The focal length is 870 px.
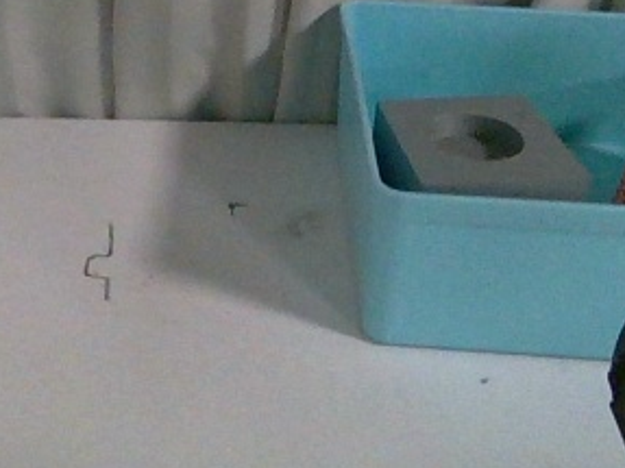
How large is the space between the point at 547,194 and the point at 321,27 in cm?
20.9

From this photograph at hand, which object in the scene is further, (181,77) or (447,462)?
(181,77)

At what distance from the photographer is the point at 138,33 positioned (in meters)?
0.59

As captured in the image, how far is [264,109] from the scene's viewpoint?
65.2 cm

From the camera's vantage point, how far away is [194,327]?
1.578 feet

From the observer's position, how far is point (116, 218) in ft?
1.80

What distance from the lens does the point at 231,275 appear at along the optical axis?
51.8cm

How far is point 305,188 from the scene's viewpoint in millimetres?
595

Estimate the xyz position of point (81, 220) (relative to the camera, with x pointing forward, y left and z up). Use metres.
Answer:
(0.542, 0.147, 0.008)

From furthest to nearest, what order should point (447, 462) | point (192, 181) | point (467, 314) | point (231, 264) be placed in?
1. point (192, 181)
2. point (231, 264)
3. point (467, 314)
4. point (447, 462)

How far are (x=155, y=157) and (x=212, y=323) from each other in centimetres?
16.7

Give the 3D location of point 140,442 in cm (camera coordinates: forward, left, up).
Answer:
(41.7, 8.2, -9.9)

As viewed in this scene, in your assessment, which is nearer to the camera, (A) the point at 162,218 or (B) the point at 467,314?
(B) the point at 467,314

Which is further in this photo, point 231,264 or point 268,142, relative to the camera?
point 268,142

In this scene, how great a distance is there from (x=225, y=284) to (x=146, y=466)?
13.4 cm

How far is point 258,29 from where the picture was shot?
0.60 metres

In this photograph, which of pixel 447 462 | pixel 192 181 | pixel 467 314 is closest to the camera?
pixel 447 462

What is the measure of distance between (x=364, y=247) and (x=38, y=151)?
0.26m

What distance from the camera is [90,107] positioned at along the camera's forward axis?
0.63m

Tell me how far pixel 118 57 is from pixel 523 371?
33.6cm

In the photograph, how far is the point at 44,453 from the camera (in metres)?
0.41

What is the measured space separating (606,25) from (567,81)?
46mm

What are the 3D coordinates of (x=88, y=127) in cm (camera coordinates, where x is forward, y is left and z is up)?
(62.9, 16.6, 7.9)
